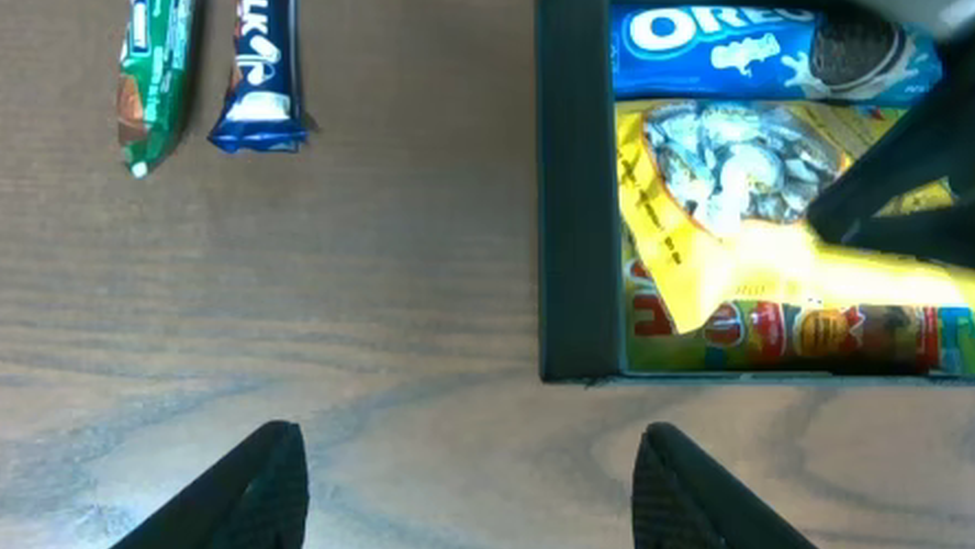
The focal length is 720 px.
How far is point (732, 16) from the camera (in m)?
0.31
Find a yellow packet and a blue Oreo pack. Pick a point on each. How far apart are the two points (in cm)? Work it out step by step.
Yellow packet: at (725, 163), depth ≈ 28.0 cm
Blue Oreo pack: at (690, 51), depth ≈ 30.2 cm
Gap across the image ≈ 4.9 cm
Depth gap = 30.2 - 28.0 = 2.2 cm
Total distance = sqrt(gap across the image^2 + depth gap^2) = sqrt(4.9^2 + 2.2^2) = 5.4 cm
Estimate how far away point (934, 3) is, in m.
0.18
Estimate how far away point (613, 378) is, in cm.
22.5
